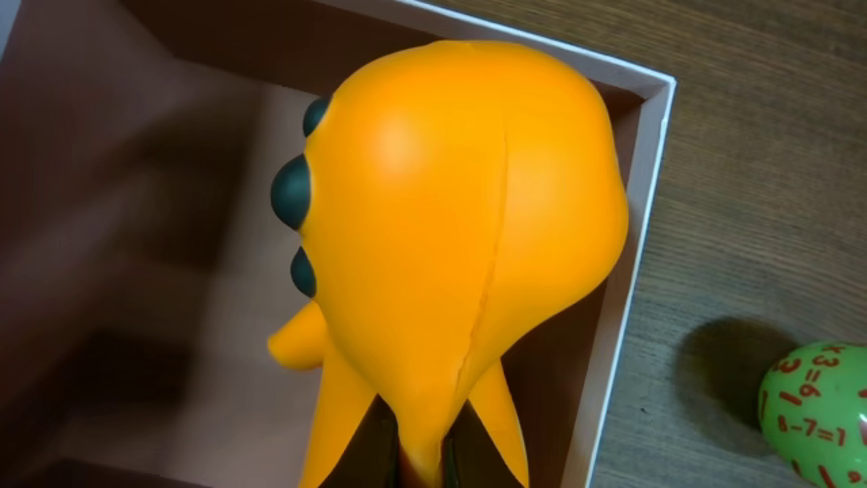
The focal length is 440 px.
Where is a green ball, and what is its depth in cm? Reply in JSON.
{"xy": [814, 385], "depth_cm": 16.9}
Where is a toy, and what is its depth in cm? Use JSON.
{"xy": [450, 195], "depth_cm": 7.1}
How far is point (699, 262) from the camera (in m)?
0.220
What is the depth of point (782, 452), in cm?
18.2
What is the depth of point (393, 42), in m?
0.141
